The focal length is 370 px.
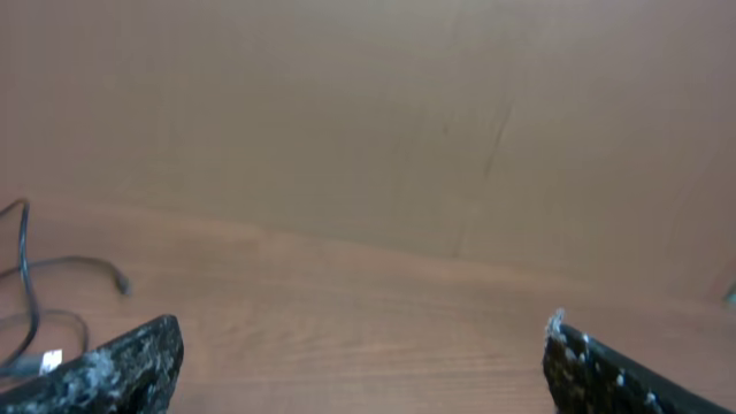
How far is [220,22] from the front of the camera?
0.532 meters

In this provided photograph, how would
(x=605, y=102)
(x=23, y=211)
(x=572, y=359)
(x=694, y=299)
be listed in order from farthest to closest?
(x=694, y=299) > (x=605, y=102) > (x=23, y=211) > (x=572, y=359)

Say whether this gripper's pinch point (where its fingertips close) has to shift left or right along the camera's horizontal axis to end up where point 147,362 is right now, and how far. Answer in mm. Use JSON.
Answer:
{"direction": "left", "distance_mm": 47}

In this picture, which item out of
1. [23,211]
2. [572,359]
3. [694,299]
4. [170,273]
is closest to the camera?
[572,359]

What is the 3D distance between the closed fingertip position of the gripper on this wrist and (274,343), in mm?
351

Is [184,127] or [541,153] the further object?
[541,153]

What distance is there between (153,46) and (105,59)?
2.85 inches

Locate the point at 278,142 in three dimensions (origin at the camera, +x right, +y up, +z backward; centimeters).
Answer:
(-14.6, 10.6, -60.5)

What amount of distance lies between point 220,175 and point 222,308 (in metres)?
0.256

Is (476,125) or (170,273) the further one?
(476,125)

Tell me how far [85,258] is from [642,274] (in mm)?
1001

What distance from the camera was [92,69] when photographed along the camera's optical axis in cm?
53.7

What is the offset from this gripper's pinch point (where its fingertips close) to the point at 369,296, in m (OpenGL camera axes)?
(0.002, -0.093, -0.442)

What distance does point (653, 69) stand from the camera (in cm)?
62.8

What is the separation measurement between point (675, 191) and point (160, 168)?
3.104ft

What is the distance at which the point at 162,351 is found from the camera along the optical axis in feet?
0.283

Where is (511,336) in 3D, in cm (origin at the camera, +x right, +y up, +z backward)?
(20.2, -18.3, -52.8)

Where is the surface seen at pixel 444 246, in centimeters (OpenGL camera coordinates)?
(14.4, -7.4, -71.3)

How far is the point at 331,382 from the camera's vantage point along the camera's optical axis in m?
0.382

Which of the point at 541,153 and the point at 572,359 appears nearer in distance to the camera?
the point at 572,359

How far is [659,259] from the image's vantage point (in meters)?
0.783

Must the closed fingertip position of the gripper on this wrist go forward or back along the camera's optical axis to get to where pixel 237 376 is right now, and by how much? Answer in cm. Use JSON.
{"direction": "forward", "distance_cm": 26.5}

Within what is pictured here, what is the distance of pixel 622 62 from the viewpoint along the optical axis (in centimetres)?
61.8

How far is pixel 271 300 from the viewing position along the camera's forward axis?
478 mm

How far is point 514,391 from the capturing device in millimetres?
430

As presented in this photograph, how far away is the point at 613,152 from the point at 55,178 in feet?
3.125

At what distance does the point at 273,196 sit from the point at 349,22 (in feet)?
0.986
